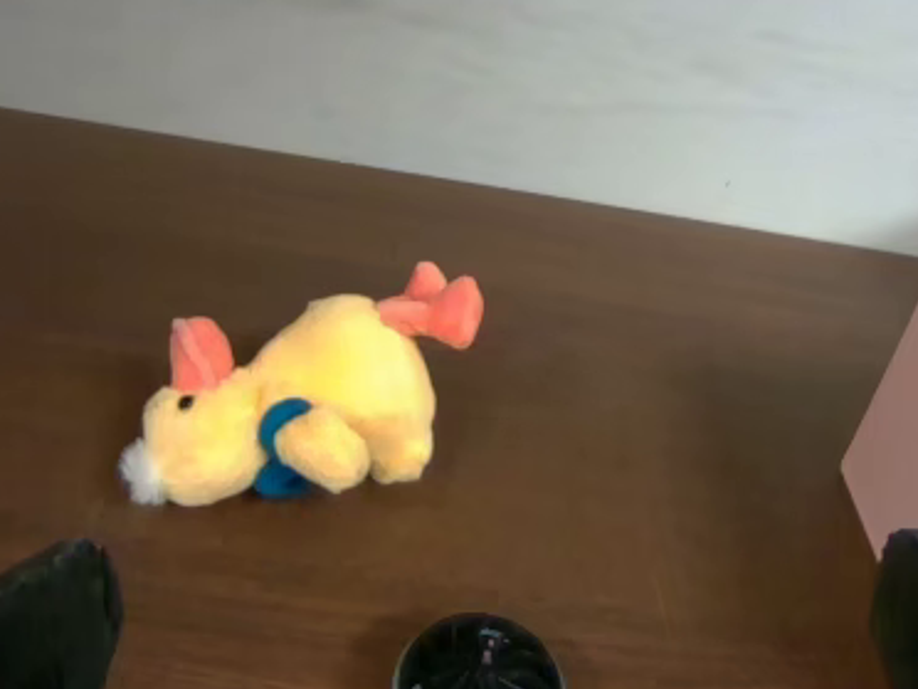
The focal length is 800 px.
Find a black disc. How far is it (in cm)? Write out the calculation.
Position in the image: (479, 685)
Opposite edges: (396, 674), (558, 674)
Apparent span = 558 - 396 = 162 px
True span ≈ 4.9 cm
Distance = focal length · true span / apparent span = 800 · 4.9 / 162 = 24.2 cm
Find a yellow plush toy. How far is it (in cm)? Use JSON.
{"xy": [282, 425], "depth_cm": 29.2}
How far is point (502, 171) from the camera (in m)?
0.625
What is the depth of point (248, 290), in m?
0.451
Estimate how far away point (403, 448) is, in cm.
32.2
